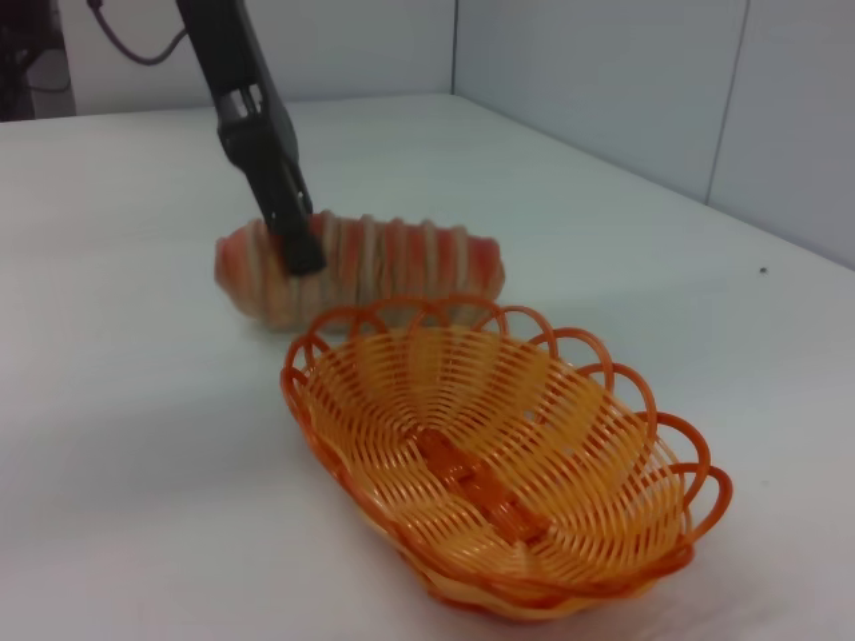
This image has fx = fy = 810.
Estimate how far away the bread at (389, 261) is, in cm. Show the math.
True span ≈ 13.7 cm
Endpoints: (218, 282), (498, 249)
Span in pixels = √((498 - 218)² + (282 - 249)²) = 282 px
Distance from the camera = focal length · true span / span in pixels = 810 · 13.7 / 282 = 39.4 cm
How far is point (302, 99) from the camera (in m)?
0.851
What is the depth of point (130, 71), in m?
0.779
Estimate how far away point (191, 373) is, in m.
0.375
